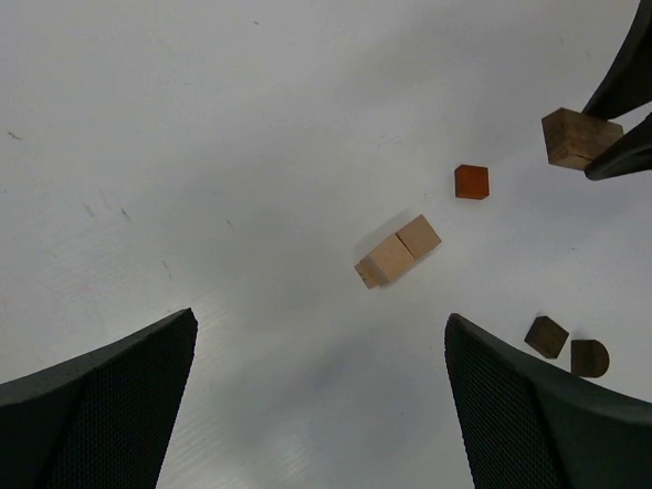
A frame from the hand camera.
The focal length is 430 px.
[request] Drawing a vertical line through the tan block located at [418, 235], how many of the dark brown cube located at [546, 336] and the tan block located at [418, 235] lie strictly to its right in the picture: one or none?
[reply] one
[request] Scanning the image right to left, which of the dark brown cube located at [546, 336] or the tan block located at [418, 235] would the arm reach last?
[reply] the tan block
